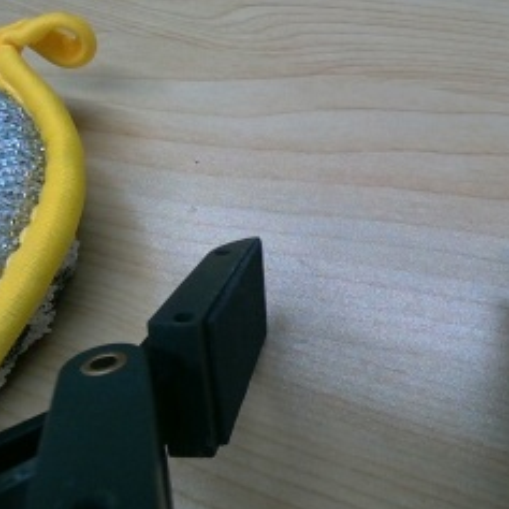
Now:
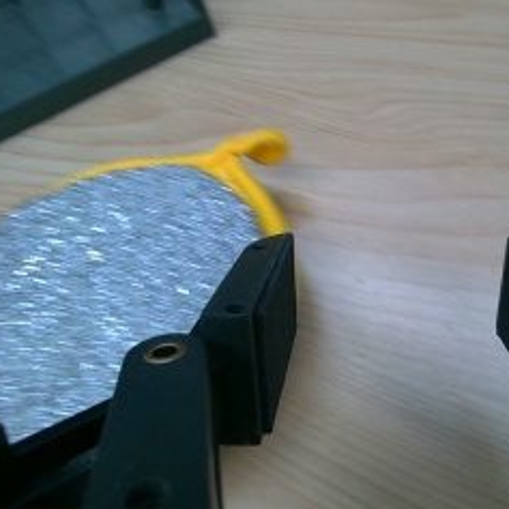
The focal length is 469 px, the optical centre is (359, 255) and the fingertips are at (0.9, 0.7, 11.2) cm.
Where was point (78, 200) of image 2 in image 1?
out of view
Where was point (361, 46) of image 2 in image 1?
out of view
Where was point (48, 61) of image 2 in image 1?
out of view
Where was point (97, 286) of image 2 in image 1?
out of view
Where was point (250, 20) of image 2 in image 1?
out of view
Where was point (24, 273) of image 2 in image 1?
out of view
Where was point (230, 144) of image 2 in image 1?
[7, 32]
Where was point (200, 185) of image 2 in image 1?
out of view
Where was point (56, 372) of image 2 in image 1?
out of view
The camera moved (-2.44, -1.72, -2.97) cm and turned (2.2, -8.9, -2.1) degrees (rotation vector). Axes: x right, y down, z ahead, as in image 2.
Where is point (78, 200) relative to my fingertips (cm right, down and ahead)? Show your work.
In image 1: out of view, so can't triangulate
Estimated depth ≈ 14.8 cm
Right of the camera = (x - centre x) · depth / focal length = (78 - 359) · 14.8 / 469 = -8.9 cm
Down from the camera = (y - centre y) · depth / focal length = (200 - 255) · 14.8 / 469 = -1.7 cm
From the fingertips = (right, down, depth) - fingertips = (-8.9, -1.7, 14.8) - (0.9, 0.7, 11.2) = (-9.8, -2.4, 3.6) cm
Between the fingers? no
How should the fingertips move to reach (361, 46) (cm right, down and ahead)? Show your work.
In image 1: out of view, so can't triangulate
Estimated depth ≈ 22.7 cm
Right of the camera = (x - centre x) · depth / focal length = (361 - 359) · 22.7 / 469 = 0.1 cm
Down from the camera = (y - centre y) · depth / focal length = (46 - 255) · 22.7 / 469 = -10.1 cm
From the fingertips = (right, down, depth) - fingertips = (0.1, -10.1, 22.7) - (0.9, 0.7, 11.2) = (-0.8, -10.8, 11.5) cm
Between the fingers? no
